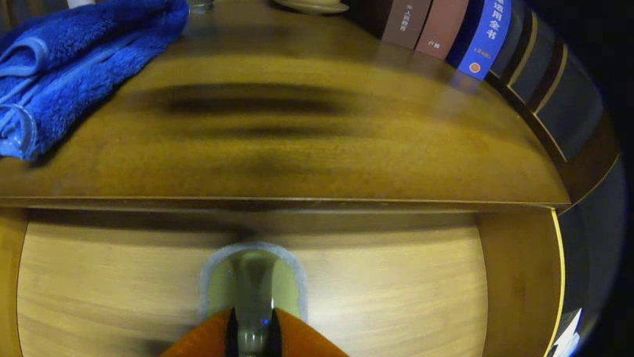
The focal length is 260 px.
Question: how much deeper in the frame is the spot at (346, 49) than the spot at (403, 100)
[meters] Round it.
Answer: 0.03 m

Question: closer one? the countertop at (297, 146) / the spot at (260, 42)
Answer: the countertop at (297, 146)

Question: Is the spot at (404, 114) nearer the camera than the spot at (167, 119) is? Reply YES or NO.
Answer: NO

